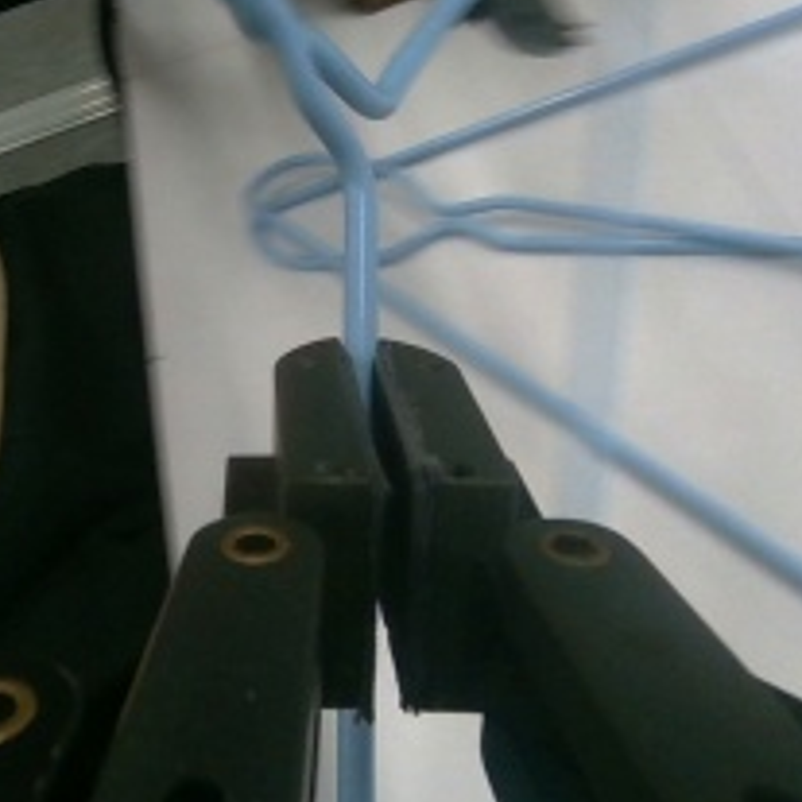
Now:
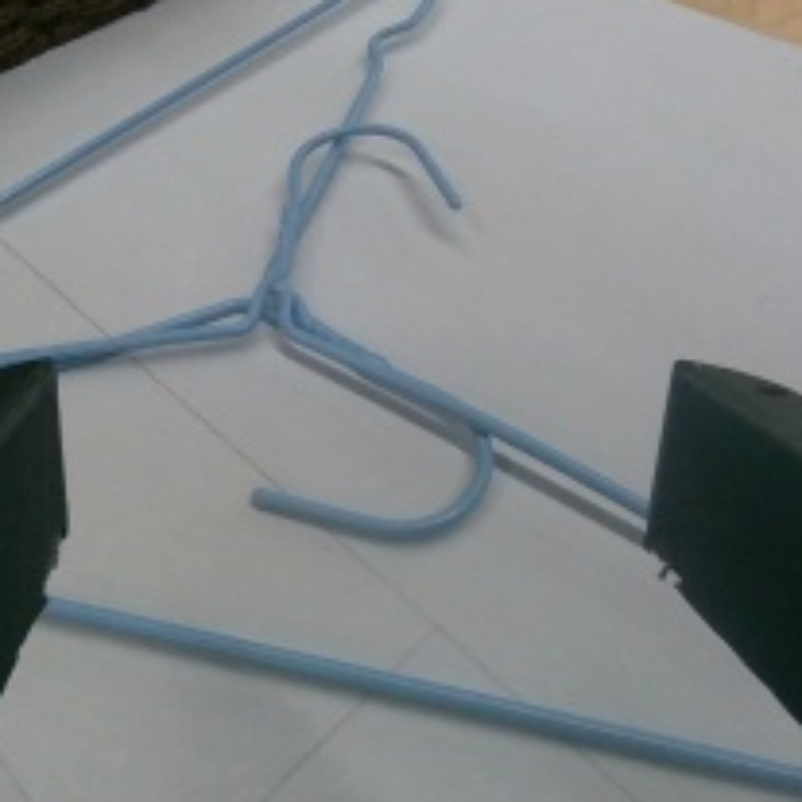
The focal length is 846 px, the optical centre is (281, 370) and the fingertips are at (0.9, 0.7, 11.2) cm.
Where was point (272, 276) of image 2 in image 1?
out of view
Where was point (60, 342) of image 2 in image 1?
[728, 224]
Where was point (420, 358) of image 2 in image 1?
out of view
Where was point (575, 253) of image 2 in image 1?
out of view
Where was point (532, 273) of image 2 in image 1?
out of view
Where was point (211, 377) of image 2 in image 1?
out of view
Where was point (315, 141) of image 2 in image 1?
out of view
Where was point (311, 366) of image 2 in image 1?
out of view
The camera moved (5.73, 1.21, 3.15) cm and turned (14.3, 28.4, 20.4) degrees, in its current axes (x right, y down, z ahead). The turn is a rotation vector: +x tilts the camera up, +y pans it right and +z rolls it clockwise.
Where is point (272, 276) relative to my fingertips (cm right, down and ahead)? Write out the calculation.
Match in image 1: out of view, so can't triangulate
Depth ≈ 27.2 cm
Right of the camera = (x − centre x) × depth / focal length = (272 − 281) × 27.2 / 846 = -0.3 cm
Down from the camera = (y − centre y) × depth / focal length = (276 − 370) × 27.2 / 846 = -3.0 cm
Offset = (right, down, depth) − fingertips = (-0.3, -3.0, 27.2) − (0.9, 0.7, 11.2) = (-1.2, -3.7, 16.0) cm
Between the fingers? no
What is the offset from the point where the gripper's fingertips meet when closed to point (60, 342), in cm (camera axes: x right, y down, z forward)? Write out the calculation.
Match in image 1: (728, 224)
Lens distortion: small
Without the rotation = (728, 224) rotated by (-14.3, -28.4, -20.4) degrees = (243, 382)
Disparity in x = 243 − 60 = 183 px
Pixels from centre = 243 − 281 = -38 px
Depth = (focal length × move right − pixels from centre × move ahead) / disparity = (846 × 5.73 − (-38) × 3.15) / 183 = (4847.58 − (-119.7)) / 183 = 4967.28 / 183 = 27.1 cm
Right of the camera = (x − centre x) × depth / focal length = (60 − 281) × 27.1 / 846 = -7.1 cm
Down from the camera = (y − centre y) × depth / focal length = (342 − 370) × 27.1 / 846 = -0.9 cm
Offset = (right, down, depth) − fingertips = (-7.1, -0.9, 27.1) − (0.9, 0.7, 11.2) = (-8.0, -1.6, 15.9) cm
Between the fingers? no
